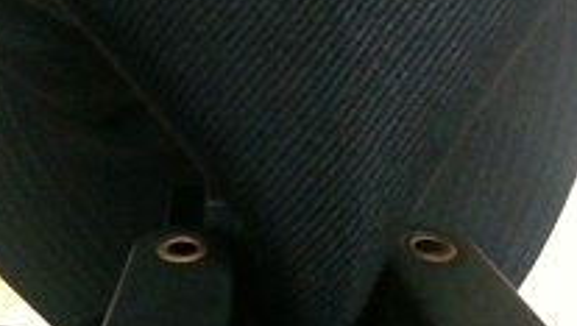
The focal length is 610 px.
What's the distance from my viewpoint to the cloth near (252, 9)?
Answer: 6.6 cm
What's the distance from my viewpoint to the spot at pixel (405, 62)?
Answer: 6.8 cm
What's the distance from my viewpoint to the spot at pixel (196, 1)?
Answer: 6.6 cm
